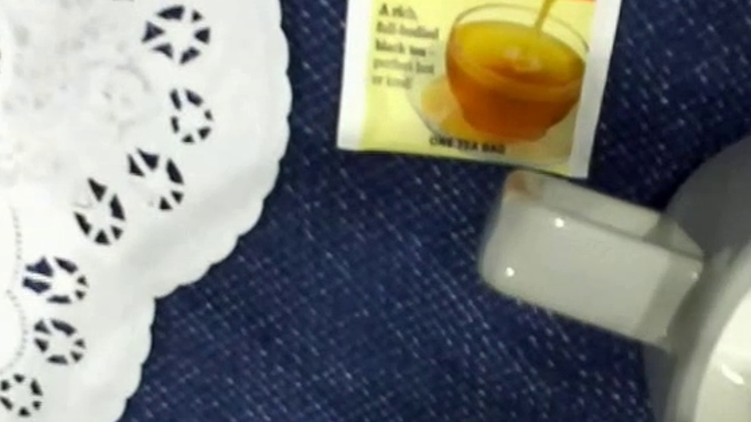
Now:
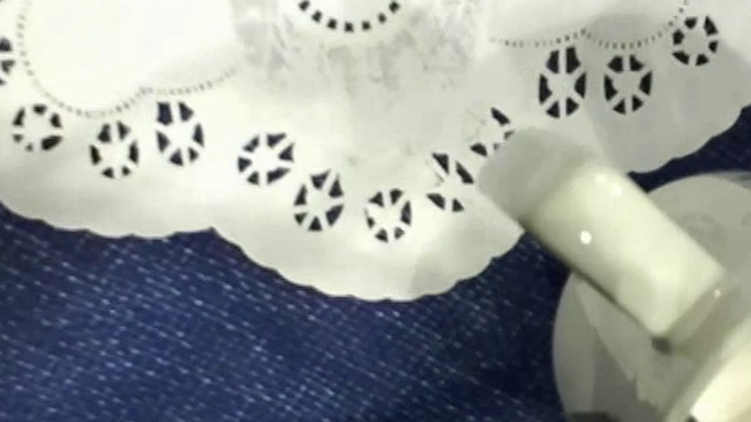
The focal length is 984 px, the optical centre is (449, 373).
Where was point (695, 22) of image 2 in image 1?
[21, 378]
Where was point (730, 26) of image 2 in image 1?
[53, 393]
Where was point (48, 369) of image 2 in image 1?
out of view
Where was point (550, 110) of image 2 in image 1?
out of view
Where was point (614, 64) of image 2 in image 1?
out of view
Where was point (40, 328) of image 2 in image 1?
out of view
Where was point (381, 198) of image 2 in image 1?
out of view
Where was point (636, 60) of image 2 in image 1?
out of view
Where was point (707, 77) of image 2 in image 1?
out of view
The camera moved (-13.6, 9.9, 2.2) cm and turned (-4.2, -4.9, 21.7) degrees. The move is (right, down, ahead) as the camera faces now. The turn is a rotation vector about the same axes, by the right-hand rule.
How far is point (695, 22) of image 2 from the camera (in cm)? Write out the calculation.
Same point in image 1: (21, 378)
Lens distortion: small
With the camera's turn undone = (21, 378) rotated by (4.2, 4.9, -21.7) degrees = (135, 446)
Parallax in x = 135 − 695 = -560 px
Pixels from centre = 135 − 449 = -314 px
Depth = (focal length × move right − pixels from centre × move ahead) ÷ parallax = (984 × (-13.6) − (-314) × 2.2) ÷ (-560) = (-13382.4 − (-690.8)) ÷ (-560) = -12691.6 ÷ (-560) = 22.7 cm
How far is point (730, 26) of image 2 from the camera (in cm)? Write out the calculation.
Same point in image 1: (53, 393)
Lens distortion: small
With the camera's turn undone = (53, 393) rotated by (4.2, 4.9, -21.7) degrees = (168, 448)
Parallax in x = 168 − 730 = -562 px
Pixels from centre = 168 − 449 = -281 px
Depth = (focal length × move right − pixels from centre × move ahead) ÷ parallax = (984 × (-13.6) − (-281) × 2.2) ÷ (-562) = (-13382.4 − (-618.2)) ÷ (-562) = -12764.2 ÷ (-562) = 22.7 cm
